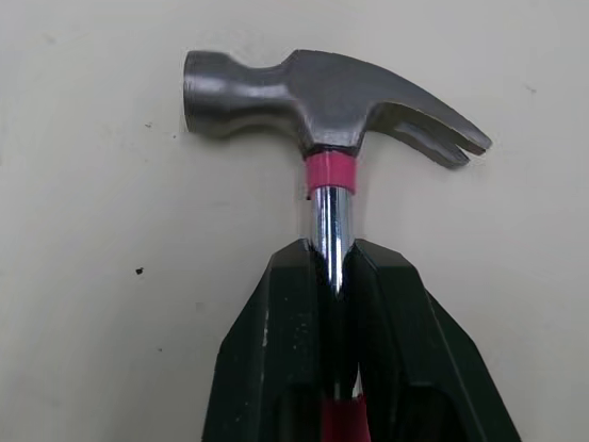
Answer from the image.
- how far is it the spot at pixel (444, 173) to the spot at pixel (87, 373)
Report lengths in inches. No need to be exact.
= 4
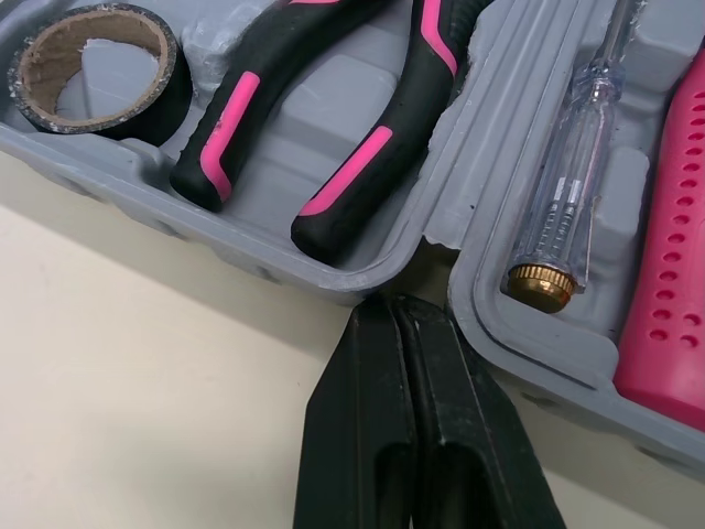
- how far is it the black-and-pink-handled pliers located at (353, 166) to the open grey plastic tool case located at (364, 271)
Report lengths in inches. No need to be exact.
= 1
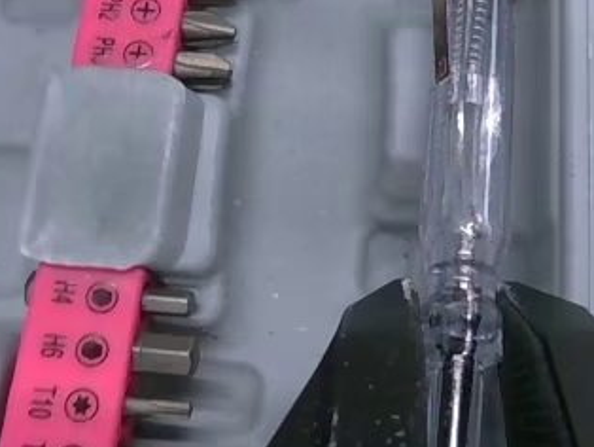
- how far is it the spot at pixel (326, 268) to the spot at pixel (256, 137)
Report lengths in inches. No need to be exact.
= 1
